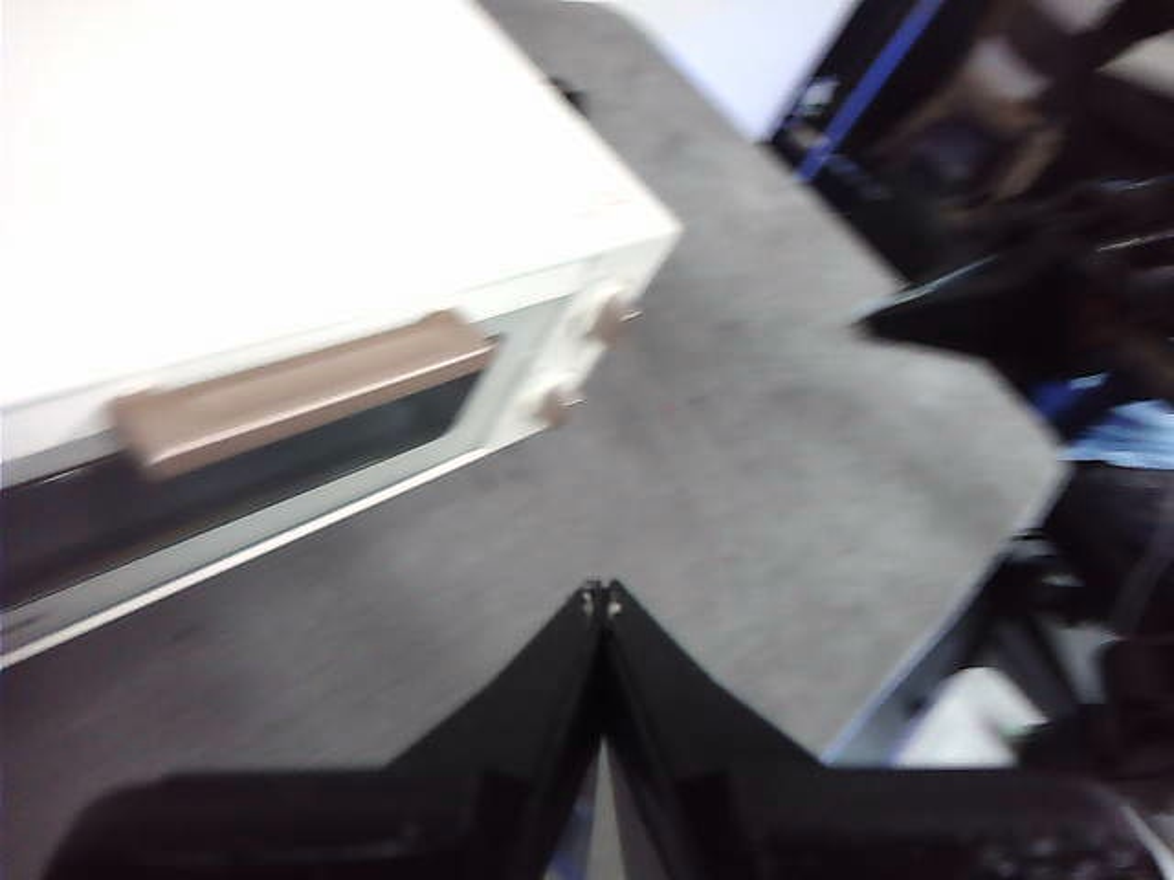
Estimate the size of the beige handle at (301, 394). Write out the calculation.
Actual span ≈ 13.0 cm
Endpoints: (125, 442), (492, 344)
Apparent span = √((492 − 125)² + (442 − 344)²) = 380 px
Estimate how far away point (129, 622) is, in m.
0.39
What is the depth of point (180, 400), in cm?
25.4
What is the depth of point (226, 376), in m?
0.27
